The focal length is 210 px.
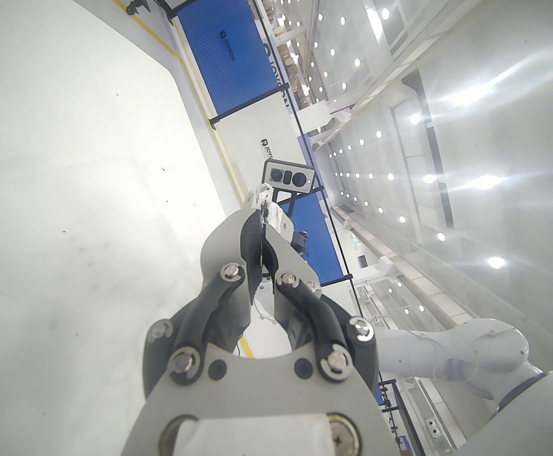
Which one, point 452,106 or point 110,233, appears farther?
point 452,106

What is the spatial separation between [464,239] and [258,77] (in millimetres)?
6034

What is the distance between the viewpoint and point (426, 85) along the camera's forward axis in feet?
14.959

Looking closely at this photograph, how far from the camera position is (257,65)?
2.644 meters

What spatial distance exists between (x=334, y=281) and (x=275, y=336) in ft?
4.404

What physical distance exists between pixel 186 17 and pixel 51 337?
390.4 centimetres

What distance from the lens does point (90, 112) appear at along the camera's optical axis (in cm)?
26.4

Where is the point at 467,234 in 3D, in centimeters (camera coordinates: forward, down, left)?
(486.2, 17.2, -492.3)

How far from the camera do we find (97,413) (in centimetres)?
17.1

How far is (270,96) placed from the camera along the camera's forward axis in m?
2.747

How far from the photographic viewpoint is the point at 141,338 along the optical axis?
24.4cm

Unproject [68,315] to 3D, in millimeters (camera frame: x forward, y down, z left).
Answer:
(177, 81, 183)

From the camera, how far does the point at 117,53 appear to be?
34.9cm

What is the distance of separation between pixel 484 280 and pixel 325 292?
4.378 m

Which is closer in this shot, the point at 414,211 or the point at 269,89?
the point at 269,89

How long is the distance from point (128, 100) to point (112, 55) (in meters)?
0.084

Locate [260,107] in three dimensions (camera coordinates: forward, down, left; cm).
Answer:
(280.7, -165.8, 10.9)

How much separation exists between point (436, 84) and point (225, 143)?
4.978 metres

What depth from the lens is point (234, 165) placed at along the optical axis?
3129mm

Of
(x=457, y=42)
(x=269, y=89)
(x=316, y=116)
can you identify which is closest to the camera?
(x=269, y=89)

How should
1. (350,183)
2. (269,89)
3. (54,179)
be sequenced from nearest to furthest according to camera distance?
(54,179)
(269,89)
(350,183)

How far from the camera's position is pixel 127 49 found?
38.1 cm

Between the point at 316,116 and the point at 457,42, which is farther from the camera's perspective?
the point at 316,116
